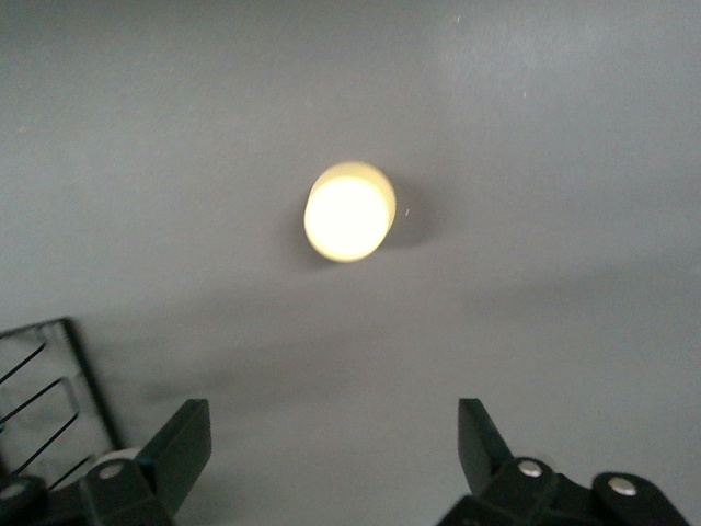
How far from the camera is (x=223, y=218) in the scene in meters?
0.375

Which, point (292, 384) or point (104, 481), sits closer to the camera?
point (104, 481)

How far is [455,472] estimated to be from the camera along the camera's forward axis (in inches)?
17.11

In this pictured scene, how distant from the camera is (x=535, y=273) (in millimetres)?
383

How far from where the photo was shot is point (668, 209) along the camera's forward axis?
1.205ft

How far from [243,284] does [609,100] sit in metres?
0.350

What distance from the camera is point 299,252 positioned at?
0.381m

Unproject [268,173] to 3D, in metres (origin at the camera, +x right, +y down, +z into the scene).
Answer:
(-0.073, -0.078, 0.365)

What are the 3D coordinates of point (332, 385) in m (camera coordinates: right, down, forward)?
(-0.020, 0.117, 0.412)

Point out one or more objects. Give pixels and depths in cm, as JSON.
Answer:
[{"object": "holder", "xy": [49, 396], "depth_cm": 41.7}, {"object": "yellow cup", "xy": [348, 212], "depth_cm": 28.4}]

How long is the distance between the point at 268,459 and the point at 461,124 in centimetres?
37.3

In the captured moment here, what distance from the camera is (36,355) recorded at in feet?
1.335

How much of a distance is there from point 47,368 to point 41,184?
0.178 meters

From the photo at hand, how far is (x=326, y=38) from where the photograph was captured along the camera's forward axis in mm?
339

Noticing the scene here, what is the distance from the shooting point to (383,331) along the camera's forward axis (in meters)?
0.398

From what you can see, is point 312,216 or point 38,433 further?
point 38,433

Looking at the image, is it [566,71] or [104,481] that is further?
[566,71]

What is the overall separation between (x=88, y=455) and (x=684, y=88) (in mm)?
647
